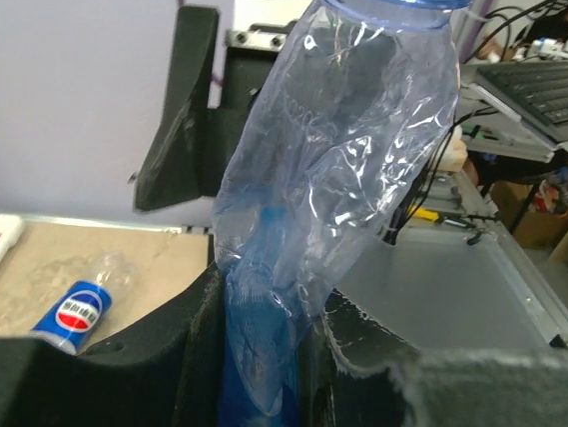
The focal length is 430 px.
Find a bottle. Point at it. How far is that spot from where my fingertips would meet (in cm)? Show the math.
Where the fingertips would meet: pixel (269, 260), depth ≈ 14.8 cm
Bottle: pixel (66, 326), depth ≈ 49.8 cm
Ahead = object depth - fingertip depth = 49.8 - 14.8 = 35.0 cm
Right of the fingertips ≈ -25.4 cm
Down from the fingertips ≈ 13.6 cm
Total distance = sqrt(ahead^2 + right^2 + down^2) = sqrt(35.0^2 + (-25.4)^2 + 13.6^2) = 45.3 cm
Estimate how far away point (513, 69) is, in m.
0.600
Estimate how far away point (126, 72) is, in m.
0.622
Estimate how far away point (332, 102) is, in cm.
9.4
